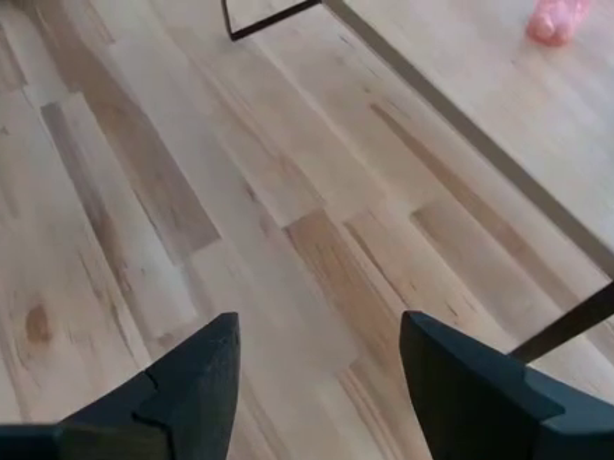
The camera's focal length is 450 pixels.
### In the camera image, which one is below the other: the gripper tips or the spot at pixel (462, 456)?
In the camera image, the spot at pixel (462, 456) is below the gripper tips.

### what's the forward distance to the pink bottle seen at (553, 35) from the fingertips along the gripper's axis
The pink bottle seen at (553, 35): 159 mm.

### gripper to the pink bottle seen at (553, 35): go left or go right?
Should be right.

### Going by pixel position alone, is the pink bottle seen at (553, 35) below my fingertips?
No.

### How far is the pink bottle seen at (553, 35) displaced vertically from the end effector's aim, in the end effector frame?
79 mm up relative to the gripper axis.

